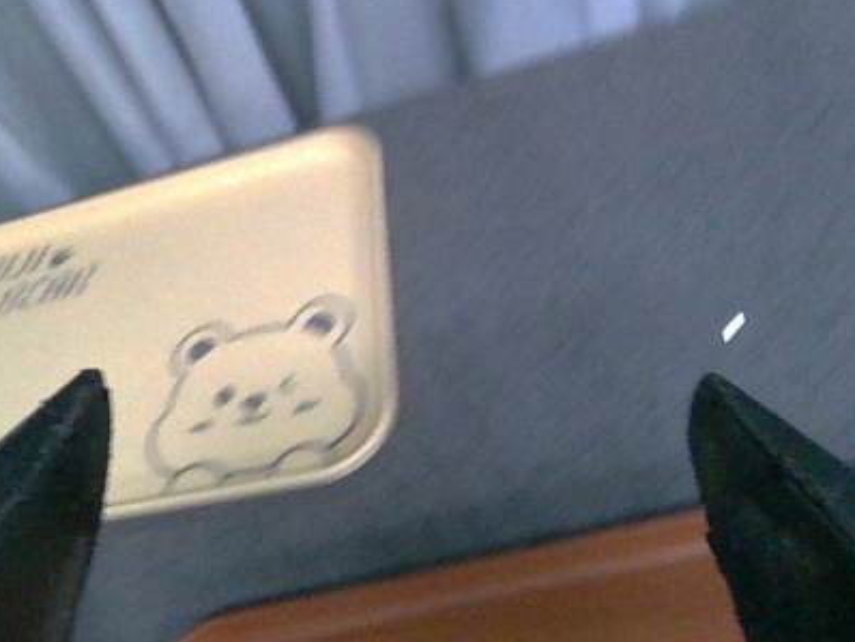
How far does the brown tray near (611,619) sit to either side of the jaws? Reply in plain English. In the left-right direction, the brown tray near (611,619) is displaced from the claw by 84mm to the right.
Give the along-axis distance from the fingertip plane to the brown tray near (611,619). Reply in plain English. In the gripper's forward direction, the gap from the tips to the brown tray near (611,619) measures 100mm.
